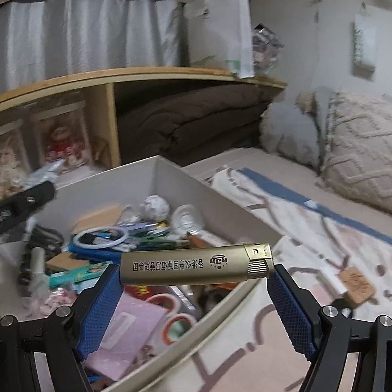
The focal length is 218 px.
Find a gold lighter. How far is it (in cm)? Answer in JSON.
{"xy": [196, 264], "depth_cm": 10.6}
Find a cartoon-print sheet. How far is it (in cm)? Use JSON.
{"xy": [353, 249], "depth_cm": 35.7}
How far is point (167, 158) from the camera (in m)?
0.588
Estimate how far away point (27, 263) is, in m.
0.228
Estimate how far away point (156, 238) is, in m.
0.299
